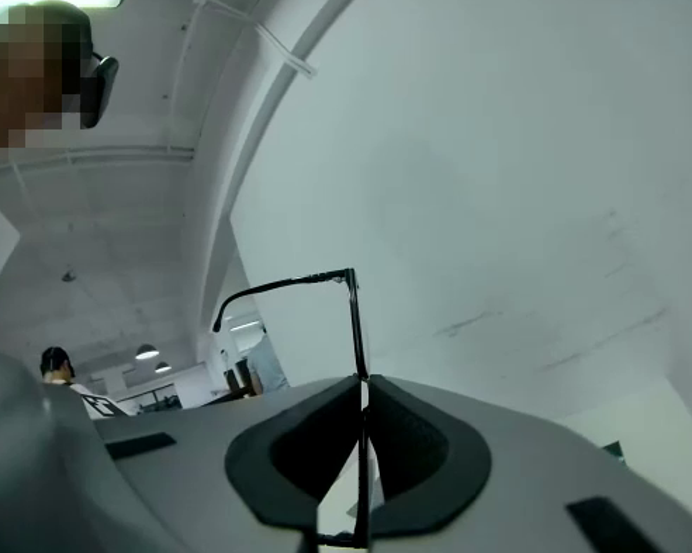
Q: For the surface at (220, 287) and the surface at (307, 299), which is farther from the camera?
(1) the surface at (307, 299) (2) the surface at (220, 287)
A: (2) the surface at (220, 287)
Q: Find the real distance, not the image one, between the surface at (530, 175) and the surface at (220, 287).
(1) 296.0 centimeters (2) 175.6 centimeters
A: (1) 296.0 centimeters
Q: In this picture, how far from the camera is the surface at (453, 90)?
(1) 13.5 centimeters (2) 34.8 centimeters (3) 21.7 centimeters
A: (2) 34.8 centimeters
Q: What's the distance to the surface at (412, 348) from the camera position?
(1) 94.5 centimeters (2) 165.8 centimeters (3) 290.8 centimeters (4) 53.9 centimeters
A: (4) 53.9 centimeters
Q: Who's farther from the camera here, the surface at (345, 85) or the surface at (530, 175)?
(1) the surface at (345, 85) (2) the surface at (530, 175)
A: (1) the surface at (345, 85)
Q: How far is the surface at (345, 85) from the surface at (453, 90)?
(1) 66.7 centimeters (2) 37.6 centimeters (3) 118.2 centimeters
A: (2) 37.6 centimeters
